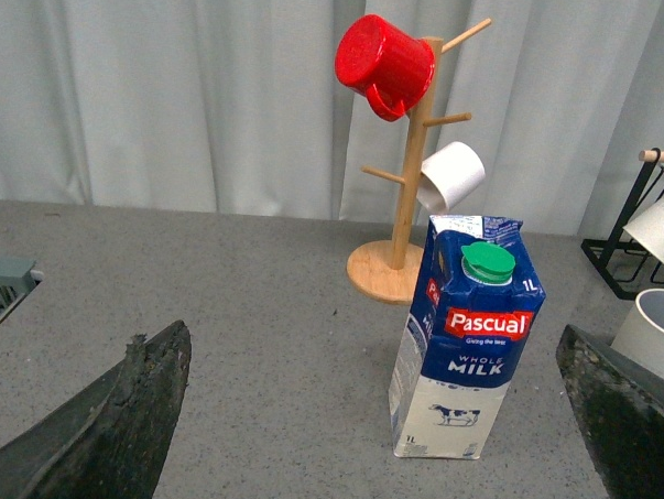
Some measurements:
(1) Which is farther out, the red mug at x=383, y=54 or the milk at x=468, y=350?
Solution: the red mug
(2) I'm checking: pixel x=448, y=112 further than 92 centimeters from the camera?
Solution: no
(3) I'd like the distance from the camera to pixel x=242, y=91. A rough figure will do.
Solution: about 62 centimeters
(4) the depth at pixel x=534, y=44? A rough figure will do.
Solution: about 57 centimeters
(5) Please tell me the depth of pixel x=281, y=410 as seen from the camera. A rough figure will do.
Solution: about 40 centimeters
(6) In three-dimensional space, how far apart are pixel x=534, y=44 and the milk at x=468, y=350? A rough figure will do.
Solution: about 47 centimeters
